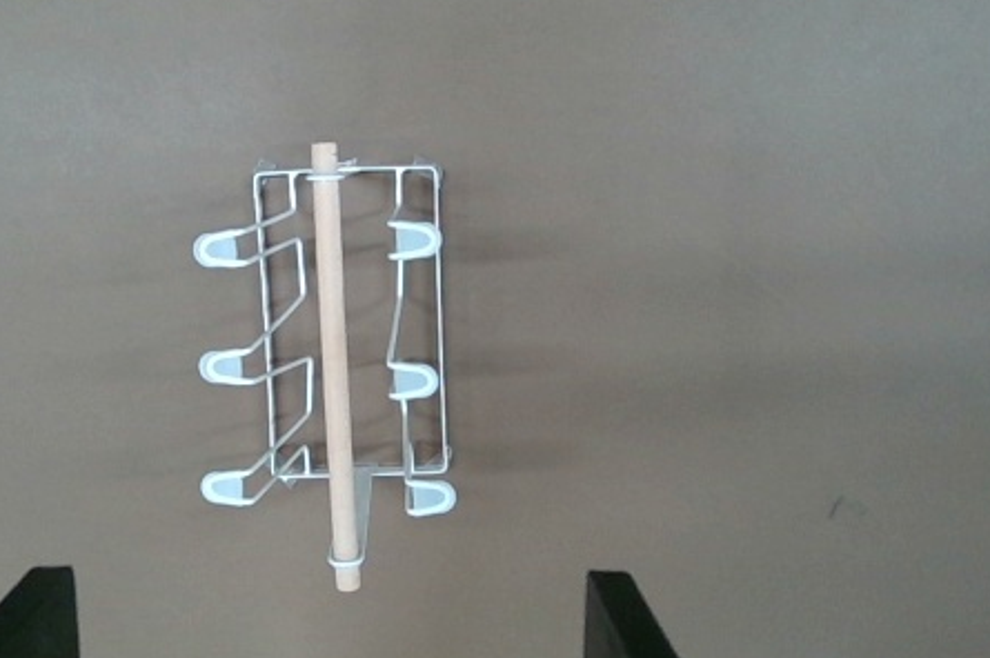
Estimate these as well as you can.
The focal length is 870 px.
Is the wooden rod leftwards compared to the claw? Yep.
Report the wooden rod's offset above or below the gripper's aim line in the gripper's own frame. Measure in m. 0.112 m up.
Along the approach direction, how far must the gripper still advance to reach the wooden rod, in m? 0.296 m.
